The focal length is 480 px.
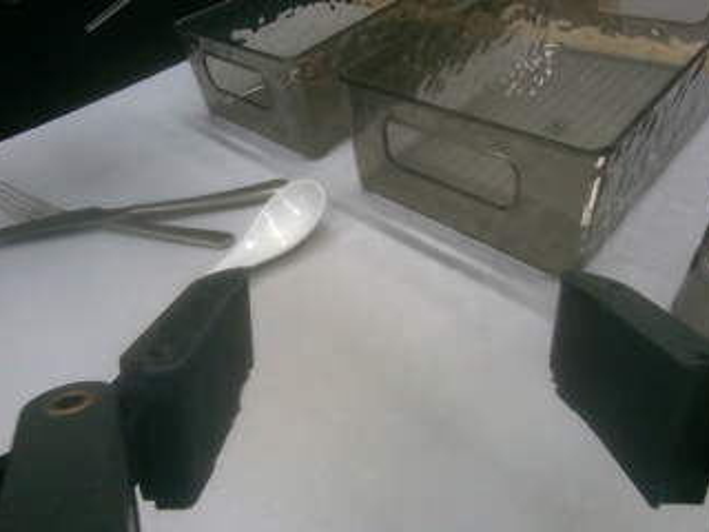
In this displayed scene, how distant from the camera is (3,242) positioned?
336 millimetres

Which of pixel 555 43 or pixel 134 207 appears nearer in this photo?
pixel 134 207

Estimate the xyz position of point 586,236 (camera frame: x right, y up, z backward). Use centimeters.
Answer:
(10.7, 1.4, -22.1)

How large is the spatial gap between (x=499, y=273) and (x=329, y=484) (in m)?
0.135

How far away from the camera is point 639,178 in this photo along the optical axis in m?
0.247

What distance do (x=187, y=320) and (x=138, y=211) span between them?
0.929 feet

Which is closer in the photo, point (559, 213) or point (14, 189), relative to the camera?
point (559, 213)

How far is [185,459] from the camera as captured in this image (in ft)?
0.225

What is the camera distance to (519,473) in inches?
7.13

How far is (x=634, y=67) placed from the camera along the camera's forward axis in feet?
1.241

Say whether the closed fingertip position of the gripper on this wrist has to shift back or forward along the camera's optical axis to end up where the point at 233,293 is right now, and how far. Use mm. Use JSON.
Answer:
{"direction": "back", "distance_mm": 25}

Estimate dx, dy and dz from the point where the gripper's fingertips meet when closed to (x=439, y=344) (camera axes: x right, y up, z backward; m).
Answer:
(0.030, -0.031, -0.114)

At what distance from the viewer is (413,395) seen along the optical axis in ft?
0.690

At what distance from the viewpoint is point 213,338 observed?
0.078 metres

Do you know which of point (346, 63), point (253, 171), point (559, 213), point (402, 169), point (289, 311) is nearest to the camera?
point (559, 213)

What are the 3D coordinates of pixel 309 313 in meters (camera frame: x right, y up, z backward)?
(-0.024, -0.025, -0.251)

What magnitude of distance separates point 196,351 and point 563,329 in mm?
70

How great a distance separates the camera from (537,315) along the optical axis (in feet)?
0.755

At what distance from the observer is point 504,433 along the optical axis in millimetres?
193

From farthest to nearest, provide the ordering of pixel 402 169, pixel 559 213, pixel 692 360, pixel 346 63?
pixel 346 63
pixel 402 169
pixel 559 213
pixel 692 360

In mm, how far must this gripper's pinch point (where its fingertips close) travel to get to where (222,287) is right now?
41

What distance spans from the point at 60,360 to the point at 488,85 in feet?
1.150

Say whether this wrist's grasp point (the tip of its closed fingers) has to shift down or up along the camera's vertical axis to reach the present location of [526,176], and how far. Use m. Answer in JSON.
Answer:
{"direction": "up", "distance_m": 0.047}

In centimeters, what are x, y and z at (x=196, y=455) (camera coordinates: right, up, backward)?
(-2.3, -2.8, -7.0)

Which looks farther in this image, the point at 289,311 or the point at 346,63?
the point at 346,63

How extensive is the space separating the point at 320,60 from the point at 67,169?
235 mm

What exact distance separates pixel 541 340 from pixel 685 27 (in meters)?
0.300
